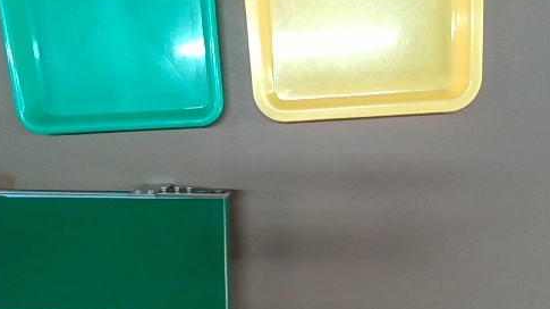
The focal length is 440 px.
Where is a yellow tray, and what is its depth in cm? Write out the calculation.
Location: (366, 5)
Edge pixels: (247, 19), (482, 19)
Span in pixels = 482 - 247 = 235 px
Real span: about 26.7 cm
Distance from the camera = focal length * real span / span in pixels = 440 * 26.7 / 235 = 50.0 cm
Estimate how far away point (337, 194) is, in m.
0.560
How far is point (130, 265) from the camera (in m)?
0.514
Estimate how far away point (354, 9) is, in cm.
51.4
